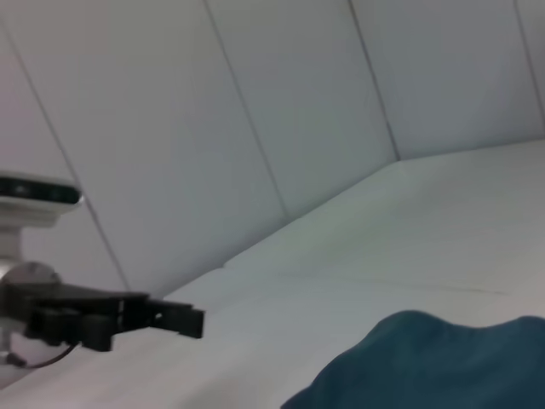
The distance between the camera and pixel 198,279 comes out to one hundred one centimetres.
The vector from pixel 280,221 to pixel 479,46 has a length of fifty-five centimetres.
Measured from the camera, pixel 479,46 is one hundred five centimetres away.
The camera sees pixel 238,277 at a depth of ninety-two centimetres.
Between pixel 346,169 and pixel 501,271, the one more in the foreground is pixel 501,271.
The distance between the lens and pixel 280,221 is one hundred sixteen centimetres.
